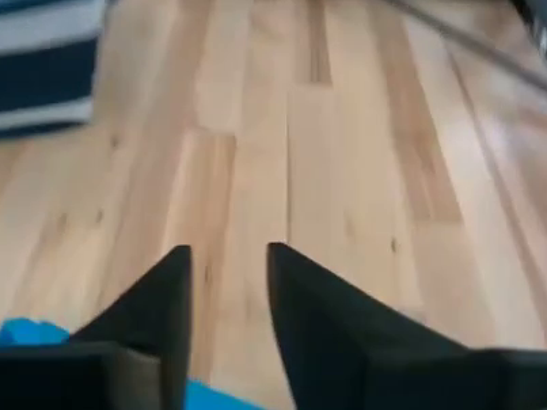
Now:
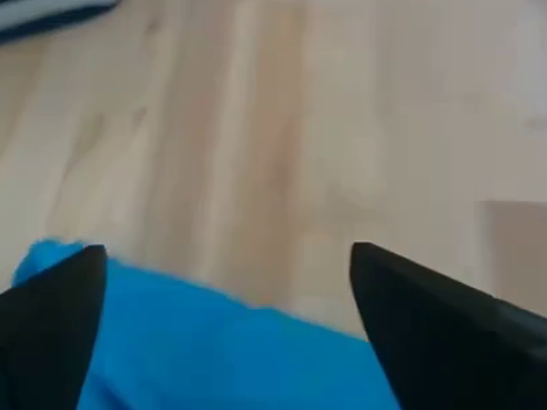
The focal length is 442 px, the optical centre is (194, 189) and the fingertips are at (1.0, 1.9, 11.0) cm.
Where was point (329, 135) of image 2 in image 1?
[248, 246]
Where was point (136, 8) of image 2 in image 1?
[102, 126]
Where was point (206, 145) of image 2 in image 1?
[152, 246]
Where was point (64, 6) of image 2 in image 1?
[42, 120]
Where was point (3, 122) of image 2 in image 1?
out of view
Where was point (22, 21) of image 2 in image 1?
[3, 128]
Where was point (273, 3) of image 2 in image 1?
[211, 135]
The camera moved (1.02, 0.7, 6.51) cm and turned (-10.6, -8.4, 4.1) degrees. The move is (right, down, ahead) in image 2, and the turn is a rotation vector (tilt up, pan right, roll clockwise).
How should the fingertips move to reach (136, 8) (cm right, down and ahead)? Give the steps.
Same point in image 1: (102, 126)
Lens distortion: small
Corrected for the turn = (102, 126) rotated by (10.6, 8.4, -4.1) degrees = (158, 46)
Shift in y = 46 - 8 = 38 px
Pixels from centre = 46 - 189 = -143 px
Depth = (focal length × move down - pixels from centre × move ahead) / shift = (442 × 0.7 - (-143) × 6.51) / 38 = (309.4 - (-930.93)) / 38 = 1240.33 / 38 = 32.6 cm
Right of the camera = (x - centre x) × depth / focal length = (136 - 194) × 32.6 / 442 = -4.3 cm
Down from the camera = (y - centre y) × depth / focal length = (8 - 189) × 32.6 / 442 = -13.3 cm
Offset = (right, down, depth) - fingertips = (-4.3, -13.3, 32.6) - (1.0, 1.9, 11.0) = (-5.3, -15.2, 21.6) cm
If I closed now, would that point be between the fingertips? no
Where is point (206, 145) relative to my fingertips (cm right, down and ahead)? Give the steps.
Same point in image 1: (152, 246)
Lens distortion: small
Corrected for the turn = (152, 246) rotated by (10.6, 8.4, -4.1) degrees = (218, 164)
Shift in y = 164 - 145 = 19 px
Pixels from centre = 164 - 189 = -25 px
Depth = (focal length × move down - pixels from centre × move ahead) / shift = (442 × 0.7 - (-25) × 6.51) / 19 = (309.4 - (-162.75)) / 19 = 472.15 / 19 = 24.8 cm
Right of the camera = (x - centre x) × depth / focal length = (206 - 194) × 24.8 / 442 = 0.7 cm
Down from the camera = (y - centre y) × depth / focal length = (145 - 189) × 24.8 / 442 = -2.5 cm
Offset = (right, down, depth) - fingertips = (0.7, -2.5, 24.8) - (1.0, 1.9, 11.0) = (-0.3, -4.4, 13.8) cm
If I closed now, would that point be between the fingertips? no
